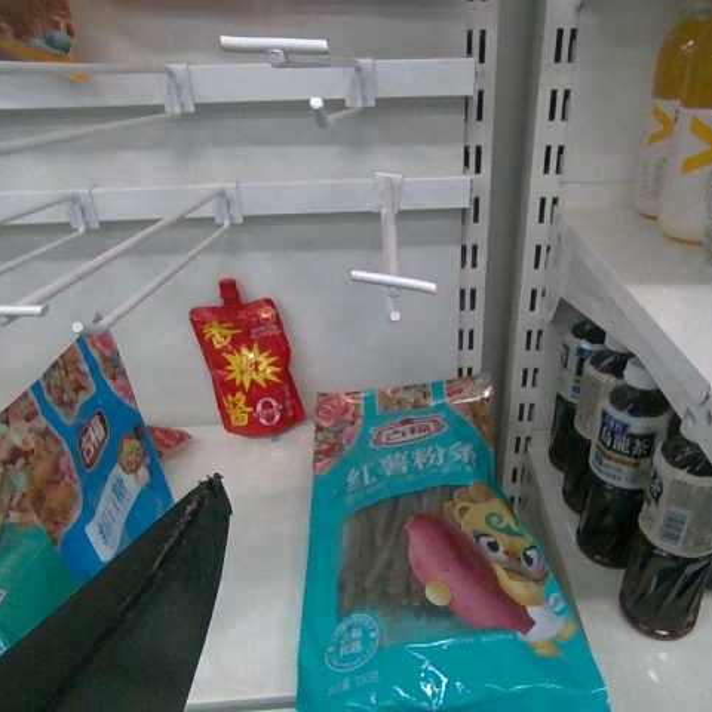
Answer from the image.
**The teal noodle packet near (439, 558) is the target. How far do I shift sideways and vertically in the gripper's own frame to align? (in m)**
0.012 m to the right, 0.279 m down.

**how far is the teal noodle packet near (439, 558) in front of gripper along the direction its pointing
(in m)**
Roughly 0.238 m.

